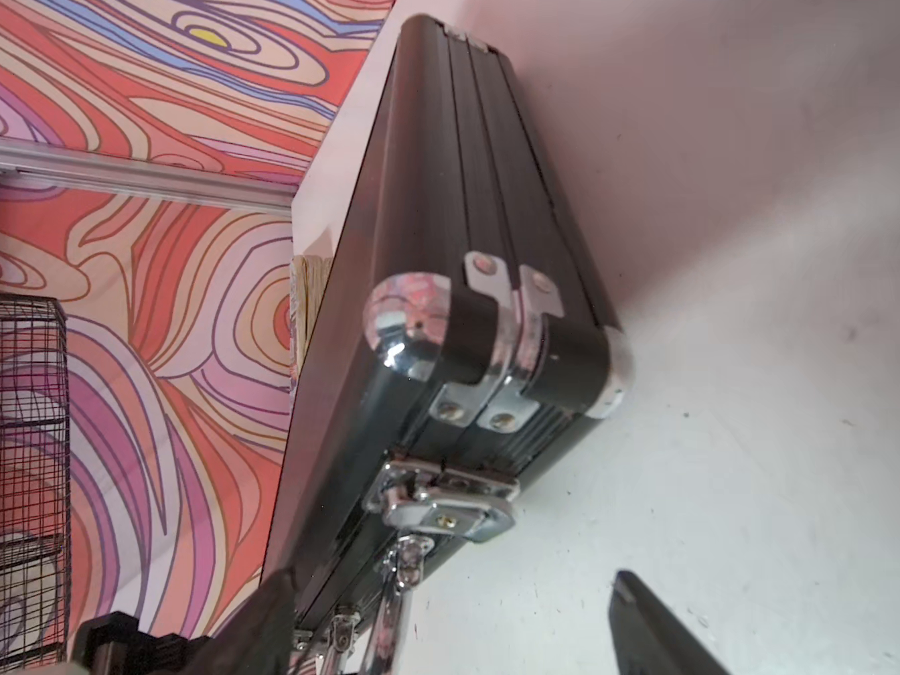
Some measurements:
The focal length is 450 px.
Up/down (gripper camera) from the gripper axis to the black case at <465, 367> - up
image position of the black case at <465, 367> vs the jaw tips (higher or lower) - higher
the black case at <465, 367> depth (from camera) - 9.5 cm
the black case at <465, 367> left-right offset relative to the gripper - 0.2 cm right
